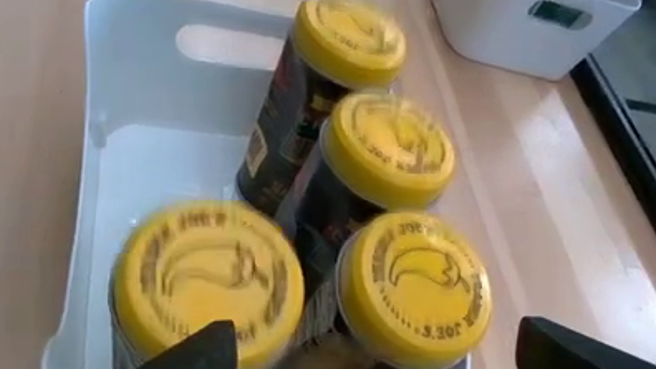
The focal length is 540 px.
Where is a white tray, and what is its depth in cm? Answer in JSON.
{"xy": [173, 103], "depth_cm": 28.7}
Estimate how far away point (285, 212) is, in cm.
22.4
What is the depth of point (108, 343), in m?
0.23
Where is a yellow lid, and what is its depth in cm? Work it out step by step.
Pixel: (209, 265)
Endpoints: (118, 260), (299, 306)
Apparent size = √((299 − 118)² + (306 − 260)²) = 187 px
Real size ≈ 4.7 cm
Depth = focal length × real size / apparent size = 540 × 4.7 / 187 = 13.6 cm
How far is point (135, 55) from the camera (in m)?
0.26
